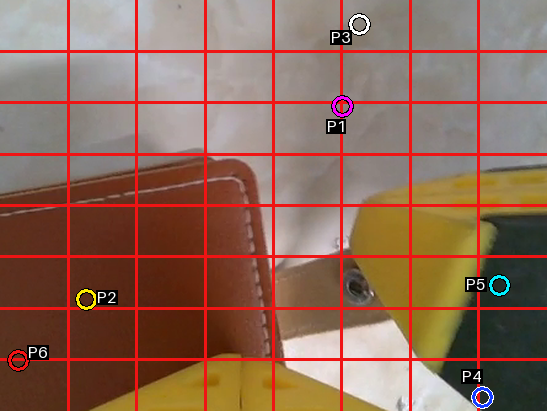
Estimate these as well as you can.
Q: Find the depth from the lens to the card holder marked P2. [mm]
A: 92 mm
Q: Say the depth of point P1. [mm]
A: 167 mm
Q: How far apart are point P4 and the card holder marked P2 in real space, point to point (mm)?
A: 83 mm
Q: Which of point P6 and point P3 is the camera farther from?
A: Point P3
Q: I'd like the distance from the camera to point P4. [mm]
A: 102 mm
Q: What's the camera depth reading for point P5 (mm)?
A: 96 mm
